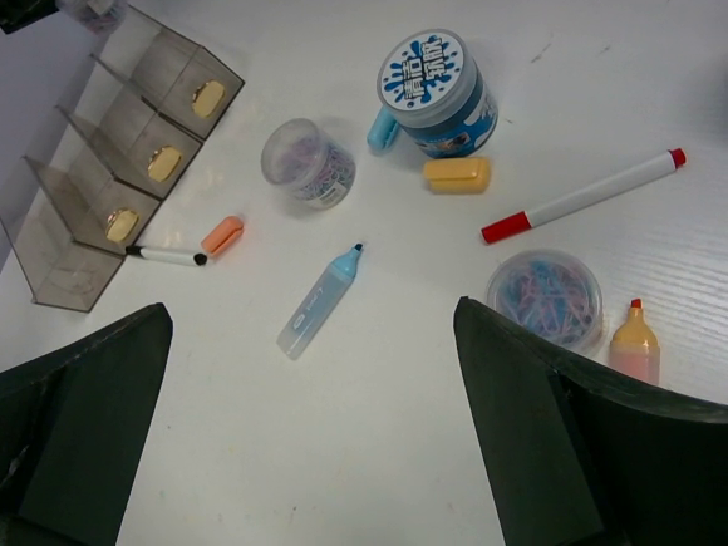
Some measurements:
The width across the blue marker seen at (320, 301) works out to 2.4 centimetres.
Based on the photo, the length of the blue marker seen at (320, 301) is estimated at 10.4 centimetres.
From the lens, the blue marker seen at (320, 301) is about 38.3 centimetres away.
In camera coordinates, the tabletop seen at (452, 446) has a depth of 31.0 centimetres.
